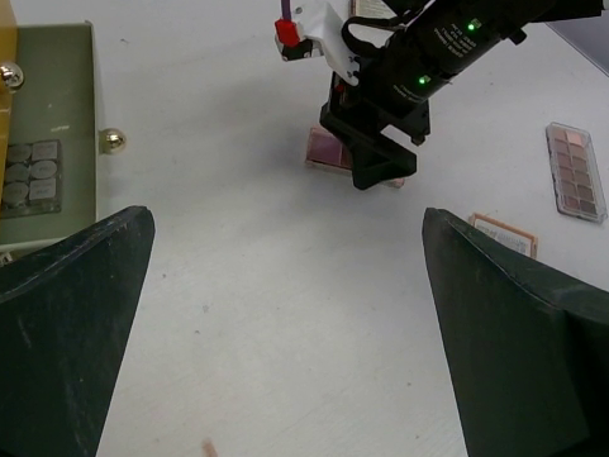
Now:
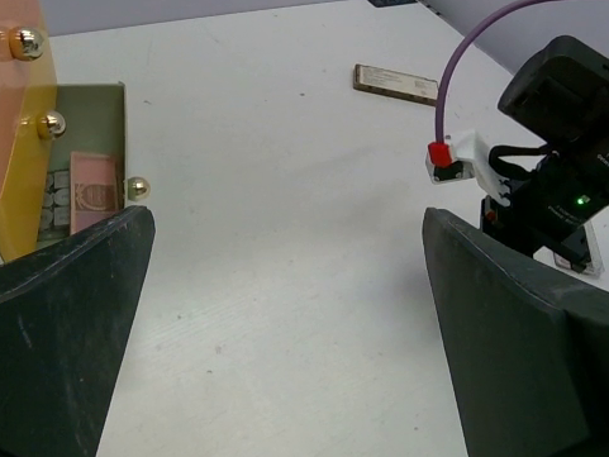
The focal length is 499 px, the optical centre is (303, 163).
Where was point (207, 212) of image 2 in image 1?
[191, 162]
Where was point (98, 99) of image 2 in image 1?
[67, 40]
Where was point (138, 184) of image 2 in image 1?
[113, 136]
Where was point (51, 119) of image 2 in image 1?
[6, 71]
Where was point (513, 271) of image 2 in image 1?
on the gripper
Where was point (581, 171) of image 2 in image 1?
moved
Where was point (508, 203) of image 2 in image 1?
moved
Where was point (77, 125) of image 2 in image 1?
[44, 72]
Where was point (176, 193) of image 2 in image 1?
[158, 141]
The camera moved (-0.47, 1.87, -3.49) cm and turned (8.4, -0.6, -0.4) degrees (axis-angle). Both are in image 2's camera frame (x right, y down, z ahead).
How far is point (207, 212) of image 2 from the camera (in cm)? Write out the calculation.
In image 1: (191, 162)
Lens distortion: small
Corrected for the turn = (191, 162) rotated by (-8.4, 0.6, 0.4) degrees = (195, 235)
Disparity in y = 235 - 212 = 23 px
Pixels from centre = 235 - 163 = 72 px
Depth = (focal length * move down - pixels from centre * move ahead) / disparity = (499 * 1.87 - 72 * (-3.49)) / 23 = (933.13 - (-251.28)) / 23 = 1184.41 / 23 = 51.5 cm
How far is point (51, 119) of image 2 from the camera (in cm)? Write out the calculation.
In image 1: (6, 71)
Lens distortion: small
Corrected for the turn = (6, 71) rotated by (-8.4, 0.6, 0.4) degrees = (18, 144)
Disparity in x = 18 - 51 = -33 px
Pixels from centre = 18 - 303 = -285 px
Depth = (focal length * move right - pixels from centre * move ahead) / disparity = (499 * (-0.47) - (-285) * (-3.49)) / (-33) = (-234.53 - 994.65) / (-33) = -1229.18 / (-33) = 37.2 cm
